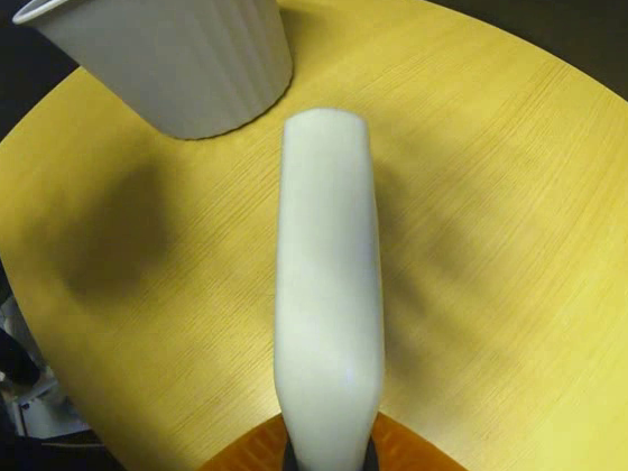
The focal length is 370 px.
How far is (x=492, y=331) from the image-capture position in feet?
0.673

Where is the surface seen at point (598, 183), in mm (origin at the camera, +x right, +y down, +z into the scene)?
(231, -58, 224)

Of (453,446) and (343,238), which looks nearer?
(343,238)

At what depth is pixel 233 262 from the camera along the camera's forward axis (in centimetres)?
24.5

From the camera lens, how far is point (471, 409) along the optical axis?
0.191m

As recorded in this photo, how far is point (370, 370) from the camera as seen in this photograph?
94mm

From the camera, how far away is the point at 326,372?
92 mm

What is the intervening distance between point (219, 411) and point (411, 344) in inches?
5.56

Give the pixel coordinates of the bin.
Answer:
(174, 24)

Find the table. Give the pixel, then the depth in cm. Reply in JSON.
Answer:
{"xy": [555, 203], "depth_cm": 22.4}

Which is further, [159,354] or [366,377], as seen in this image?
[159,354]

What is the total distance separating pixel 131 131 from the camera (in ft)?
0.997

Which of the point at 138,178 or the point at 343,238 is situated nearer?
the point at 343,238

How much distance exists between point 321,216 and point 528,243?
0.183 m

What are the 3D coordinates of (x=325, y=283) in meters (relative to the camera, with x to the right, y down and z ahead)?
(0.003, 0.015, 0.102)

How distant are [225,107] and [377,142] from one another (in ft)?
0.383

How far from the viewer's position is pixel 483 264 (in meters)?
0.219

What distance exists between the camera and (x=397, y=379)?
205mm

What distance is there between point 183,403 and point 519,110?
0.374 metres
